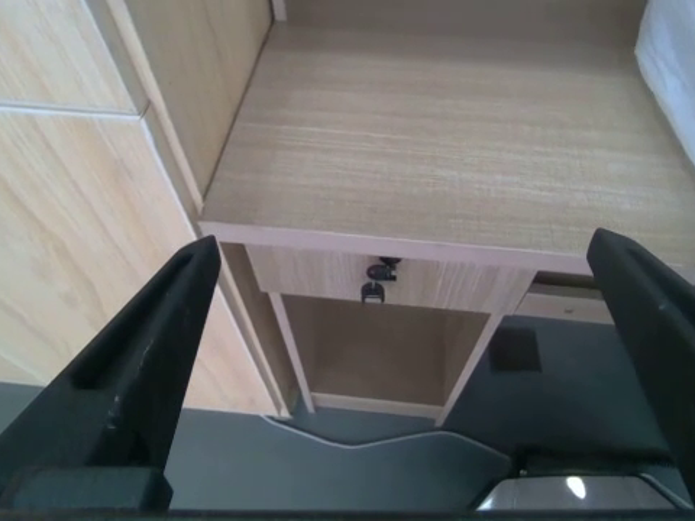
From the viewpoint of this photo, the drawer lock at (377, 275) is 44.7 cm away.
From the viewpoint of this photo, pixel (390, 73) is 53.2 cm away.
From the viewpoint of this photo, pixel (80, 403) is 7.5 cm away.
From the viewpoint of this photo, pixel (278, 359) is 79.1 cm away.
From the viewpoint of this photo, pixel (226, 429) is 101.6 cm away.
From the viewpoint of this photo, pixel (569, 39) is 57.1 cm away.
